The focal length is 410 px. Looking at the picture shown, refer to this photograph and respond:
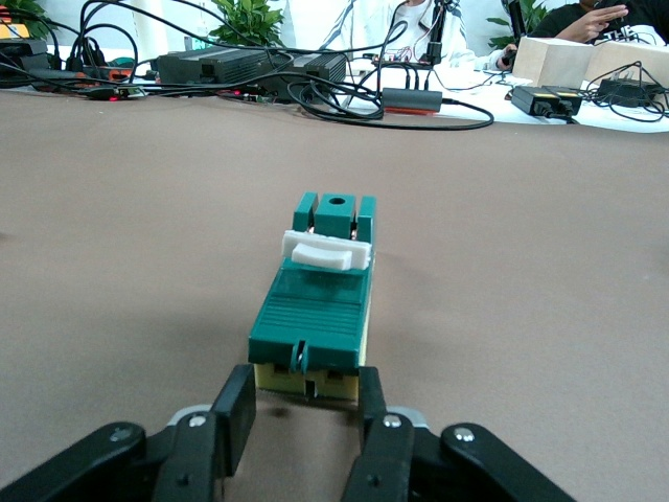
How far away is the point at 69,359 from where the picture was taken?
177 mm

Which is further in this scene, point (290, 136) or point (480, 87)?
point (480, 87)

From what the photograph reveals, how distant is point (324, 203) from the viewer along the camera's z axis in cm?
21.3

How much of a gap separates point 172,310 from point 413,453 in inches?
5.78

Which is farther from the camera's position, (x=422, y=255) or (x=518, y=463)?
(x=422, y=255)

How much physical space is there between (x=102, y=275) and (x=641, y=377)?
0.916 feet

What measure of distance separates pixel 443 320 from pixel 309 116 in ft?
1.436

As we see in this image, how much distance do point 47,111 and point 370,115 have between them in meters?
0.445

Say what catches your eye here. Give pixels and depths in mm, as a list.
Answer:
- small white lever (331, 250): 173 mm

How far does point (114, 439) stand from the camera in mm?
105

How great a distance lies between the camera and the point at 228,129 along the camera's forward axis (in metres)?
0.503

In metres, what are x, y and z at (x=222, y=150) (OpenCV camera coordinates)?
(-0.123, -0.112, 0.430)

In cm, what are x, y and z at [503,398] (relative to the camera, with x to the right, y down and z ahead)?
(6.9, 6.0, 16.7)

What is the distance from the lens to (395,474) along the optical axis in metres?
0.088

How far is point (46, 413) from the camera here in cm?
15.4

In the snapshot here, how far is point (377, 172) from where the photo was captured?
0.390 meters

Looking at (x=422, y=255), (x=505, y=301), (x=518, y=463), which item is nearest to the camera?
(x=518, y=463)

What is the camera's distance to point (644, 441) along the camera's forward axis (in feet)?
0.498
